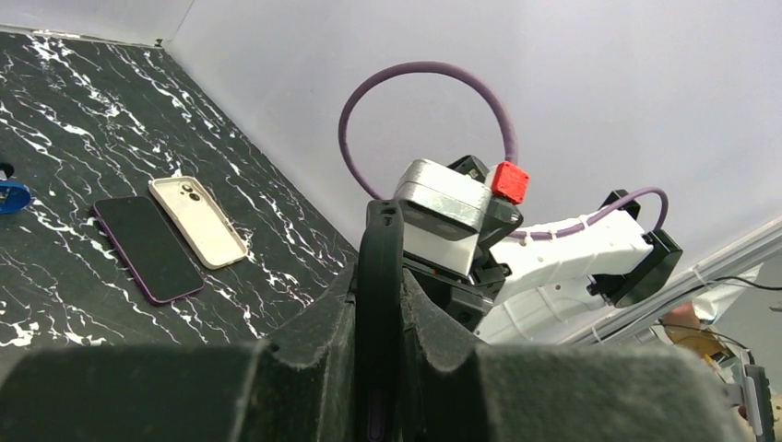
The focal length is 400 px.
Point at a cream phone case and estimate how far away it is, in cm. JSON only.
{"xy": [180, 193], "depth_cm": 56.2}
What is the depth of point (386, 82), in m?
0.745
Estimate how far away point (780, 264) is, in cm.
68.0
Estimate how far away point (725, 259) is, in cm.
66.7
